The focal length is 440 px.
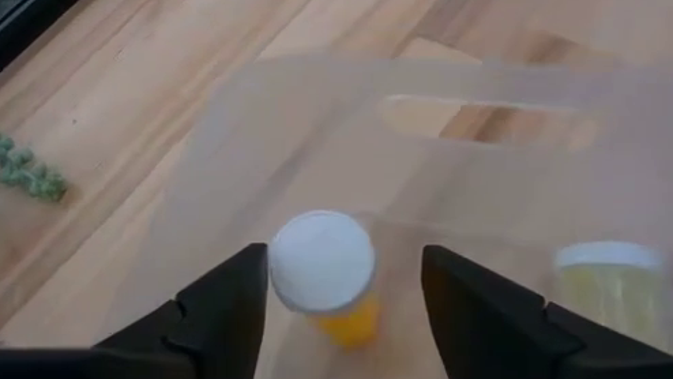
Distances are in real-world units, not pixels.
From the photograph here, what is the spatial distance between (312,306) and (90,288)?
14.8cm

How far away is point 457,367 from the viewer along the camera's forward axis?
3.45 inches

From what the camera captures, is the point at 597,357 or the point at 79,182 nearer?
the point at 597,357

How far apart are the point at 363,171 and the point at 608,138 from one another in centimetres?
9.9

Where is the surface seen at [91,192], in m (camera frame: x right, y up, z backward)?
(-0.130, -0.002, -0.226)

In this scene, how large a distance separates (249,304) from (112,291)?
0.143m

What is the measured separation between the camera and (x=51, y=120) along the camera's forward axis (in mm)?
260

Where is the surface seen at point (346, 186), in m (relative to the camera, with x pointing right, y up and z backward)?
(0.004, 0.002, -0.196)

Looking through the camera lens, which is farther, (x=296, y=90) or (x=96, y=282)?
(x=296, y=90)

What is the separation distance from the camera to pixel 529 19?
8.57 inches

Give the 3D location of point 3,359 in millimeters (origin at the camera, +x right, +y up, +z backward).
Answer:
(-26, -13, -33)

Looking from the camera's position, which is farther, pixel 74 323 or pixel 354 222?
pixel 74 323

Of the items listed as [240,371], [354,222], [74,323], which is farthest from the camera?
[74,323]

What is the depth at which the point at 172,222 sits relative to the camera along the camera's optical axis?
8.11 inches

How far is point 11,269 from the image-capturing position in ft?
0.702

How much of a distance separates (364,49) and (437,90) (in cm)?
4.8

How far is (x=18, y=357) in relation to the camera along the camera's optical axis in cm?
3.3

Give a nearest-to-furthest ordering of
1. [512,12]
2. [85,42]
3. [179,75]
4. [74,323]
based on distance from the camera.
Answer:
[74,323] < [512,12] < [179,75] < [85,42]

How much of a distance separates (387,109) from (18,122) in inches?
9.20

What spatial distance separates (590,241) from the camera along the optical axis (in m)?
0.164

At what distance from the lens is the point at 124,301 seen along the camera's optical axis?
0.629 feet

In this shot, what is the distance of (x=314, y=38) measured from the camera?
0.243 meters

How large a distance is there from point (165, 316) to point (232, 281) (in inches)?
0.62
